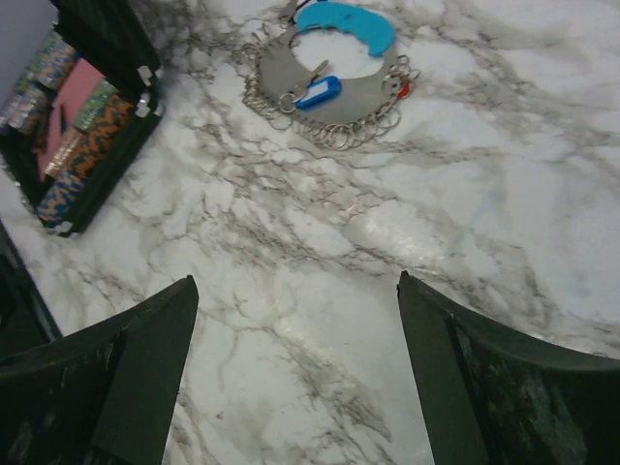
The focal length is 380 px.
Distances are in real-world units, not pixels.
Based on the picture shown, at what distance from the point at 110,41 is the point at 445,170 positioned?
43.8cm

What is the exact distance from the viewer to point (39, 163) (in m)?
0.533

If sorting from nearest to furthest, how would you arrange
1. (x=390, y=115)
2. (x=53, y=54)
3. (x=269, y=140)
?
(x=390, y=115) → (x=269, y=140) → (x=53, y=54)

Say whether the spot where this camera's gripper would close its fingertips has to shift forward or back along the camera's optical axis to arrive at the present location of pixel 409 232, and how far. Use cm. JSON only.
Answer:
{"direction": "forward", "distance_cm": 15.2}

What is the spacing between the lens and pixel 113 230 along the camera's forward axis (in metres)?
0.458

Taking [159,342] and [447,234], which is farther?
[447,234]

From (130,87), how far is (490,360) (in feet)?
1.601

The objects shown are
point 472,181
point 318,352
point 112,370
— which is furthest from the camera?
point 318,352

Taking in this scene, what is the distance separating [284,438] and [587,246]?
26.5cm

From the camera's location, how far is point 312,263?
1.089 feet

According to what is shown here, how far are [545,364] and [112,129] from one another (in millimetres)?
486

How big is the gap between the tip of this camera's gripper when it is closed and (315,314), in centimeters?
17.7

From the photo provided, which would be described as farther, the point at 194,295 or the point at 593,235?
the point at 593,235

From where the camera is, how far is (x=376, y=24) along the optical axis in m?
0.350

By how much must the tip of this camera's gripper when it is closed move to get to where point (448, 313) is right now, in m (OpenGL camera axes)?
(0.043, -0.002, 0.045)

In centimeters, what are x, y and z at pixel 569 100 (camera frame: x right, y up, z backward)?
(18.6, 9.7, -27.3)

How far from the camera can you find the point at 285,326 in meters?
0.329

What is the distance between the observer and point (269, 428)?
1.032 ft

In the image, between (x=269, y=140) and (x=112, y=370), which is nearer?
(x=112, y=370)

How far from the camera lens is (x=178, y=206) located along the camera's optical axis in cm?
41.8

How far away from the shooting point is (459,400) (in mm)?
91

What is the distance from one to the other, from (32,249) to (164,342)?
53.6cm

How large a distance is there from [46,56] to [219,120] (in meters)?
0.325

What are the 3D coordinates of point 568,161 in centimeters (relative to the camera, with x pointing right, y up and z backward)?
(17.9, 5.1, -26.4)

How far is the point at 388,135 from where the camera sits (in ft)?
1.077

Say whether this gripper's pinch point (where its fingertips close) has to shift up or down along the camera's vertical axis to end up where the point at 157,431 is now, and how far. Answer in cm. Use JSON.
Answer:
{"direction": "down", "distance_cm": 3.9}

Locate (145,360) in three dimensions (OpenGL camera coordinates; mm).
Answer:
(-46, -35, -104)
